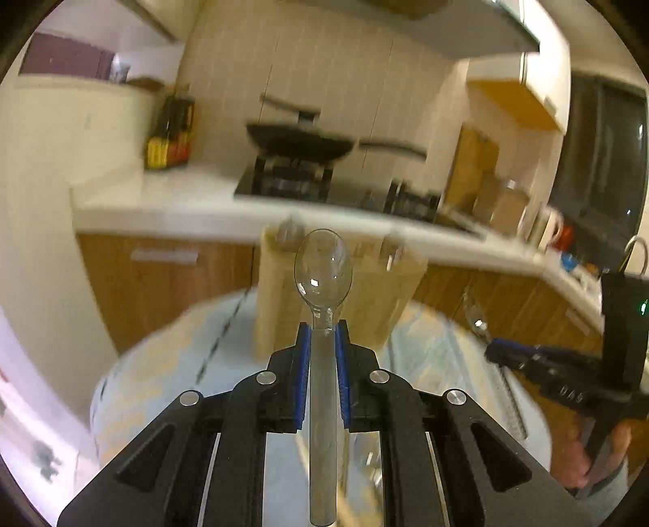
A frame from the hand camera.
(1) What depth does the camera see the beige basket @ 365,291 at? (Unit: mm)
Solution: about 262 mm
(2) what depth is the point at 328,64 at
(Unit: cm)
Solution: about 73.6 cm
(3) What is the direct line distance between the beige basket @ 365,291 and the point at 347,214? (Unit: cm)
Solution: about 28.6 cm
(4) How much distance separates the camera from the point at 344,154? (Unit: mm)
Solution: about 620 mm
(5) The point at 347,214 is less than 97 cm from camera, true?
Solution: yes
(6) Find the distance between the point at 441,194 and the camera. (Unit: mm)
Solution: about 1142 mm
